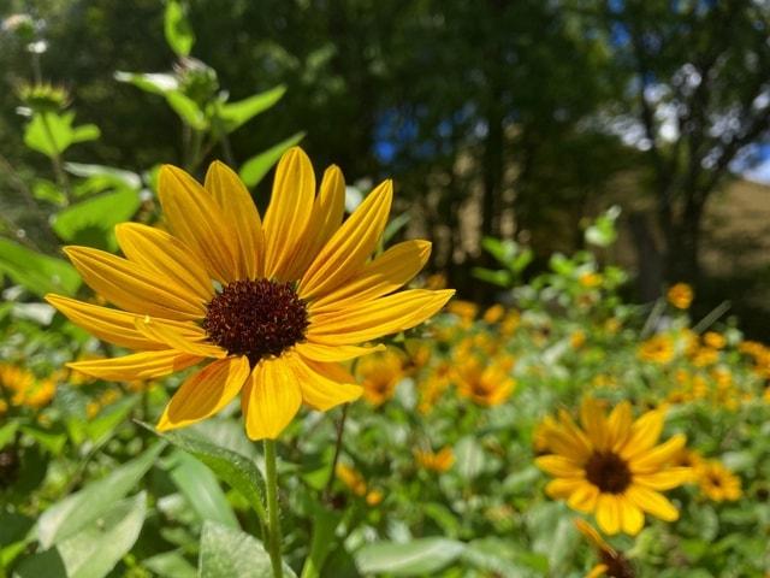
- How far does the camera sit from the flower disc florets at (256, 318) in meters? A rough figure will do.
- I'd estimate 0.22 m.
- Let me check the distance from the bright yellow petal at (377, 317) to the flower disc florets at (256, 318). Report lengths in meters. A rough figure will do.
- Just about 0.03 m.
- Checking: how far is pixel (294, 245) from pixel (317, 204) in meters? A rough figure will do.
- It's about 0.01 m.
- distance camera the bright yellow petal at (377, 317)
Report lengths in meters. A rough figure will do.
- About 0.21 m.
